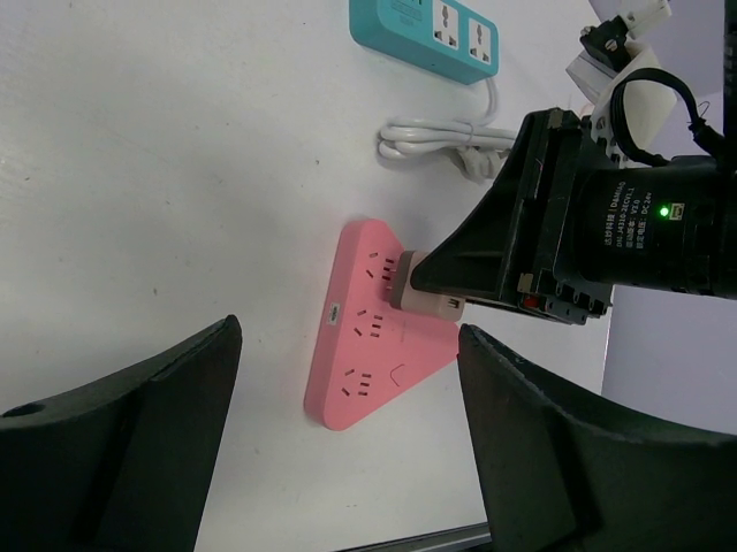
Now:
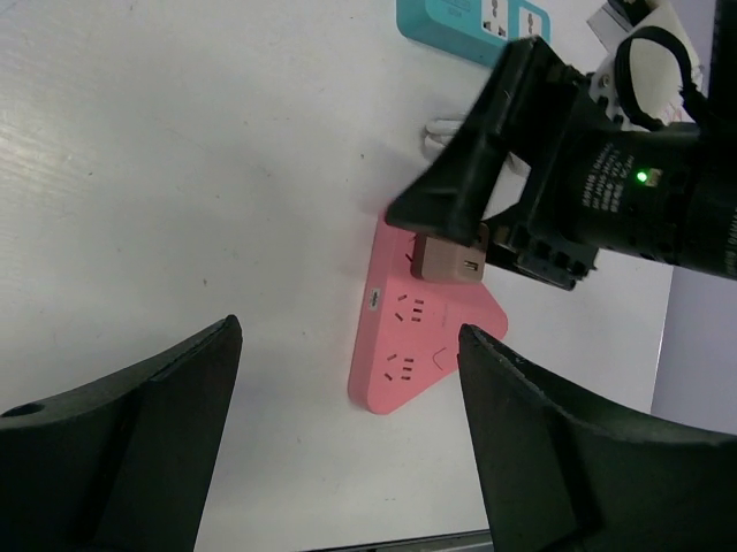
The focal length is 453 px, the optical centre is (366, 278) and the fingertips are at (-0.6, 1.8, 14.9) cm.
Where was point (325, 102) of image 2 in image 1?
[278, 108]
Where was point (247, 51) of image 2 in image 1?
[196, 53]
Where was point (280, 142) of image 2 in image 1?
[232, 147]
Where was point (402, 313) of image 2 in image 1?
[361, 328]
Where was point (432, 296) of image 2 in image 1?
[391, 312]
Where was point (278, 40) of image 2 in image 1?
[228, 44]
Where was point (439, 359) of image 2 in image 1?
[396, 375]
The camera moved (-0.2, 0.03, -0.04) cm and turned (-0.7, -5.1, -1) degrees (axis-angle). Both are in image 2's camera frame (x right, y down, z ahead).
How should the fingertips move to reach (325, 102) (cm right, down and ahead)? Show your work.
Same point in image 1: (278, 108)
Lens distortion: small
Corrected for the turn = (278, 108) rotated by (0.7, 5.1, 1) degrees = (322, 103)
Parallax in x = 322 − 325 = -3 px, too small to triangulate
Depth by eye ≈ 30.3 cm
Right of the camera = (x − centre x) × depth / focal length = (325 − 366) × 30.3 / 453 = -2.7 cm
Down from the camera = (y − centre y) × depth / focal length = (102 − 278) × 30.3 / 453 = -11.8 cm
From the fingertips = (right, down, depth) − fingertips = (-2.7, -11.8, 30.3) − (-0.6, 1.8, 14.9) = (-2.1, -13.6, 15.4) cm
Would closing now pinch that exact spot? no
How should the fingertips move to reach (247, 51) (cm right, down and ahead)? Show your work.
Same point in image 1: (196, 53)
Lens distortion: small
Corrected for the turn = (196, 53) rotated by (0.7, 5.1, 1) degrees = (244, 50)
Parallax in x = 244 − 247 = -3 px, too small to triangulate
Depth by eye ≈ 26.9 cm
Right of the camera ≈ -7.2 cm
Down from the camera ≈ -13.7 cm
From the fingertips = (right, down, depth) − fingertips = (-7.2, -13.7, 26.9) − (-0.6, 1.8, 14.9) = (-6.6, -15.5, 12.0) cm
Would closing now pinch that exact spot? no
